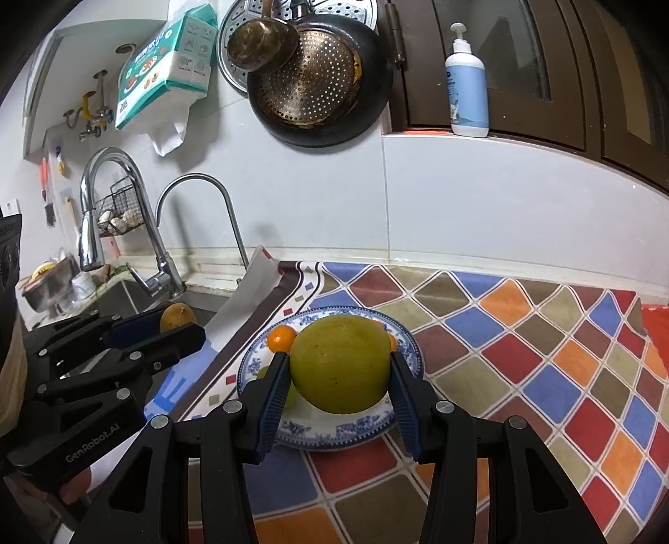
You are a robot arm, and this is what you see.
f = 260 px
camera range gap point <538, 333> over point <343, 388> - 188 millimetres
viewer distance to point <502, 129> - 297 millimetres
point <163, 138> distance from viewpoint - 364 millimetres
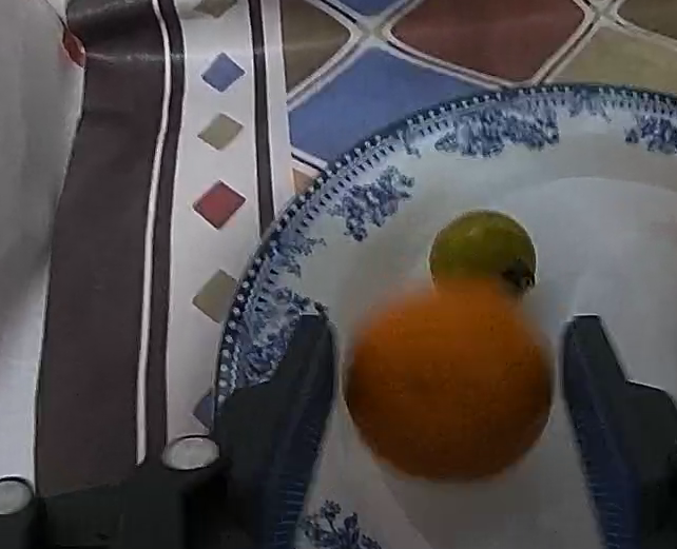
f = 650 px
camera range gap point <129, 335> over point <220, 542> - 112 millimetres
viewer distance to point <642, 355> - 162 millimetres
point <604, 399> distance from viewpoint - 90 millimetres
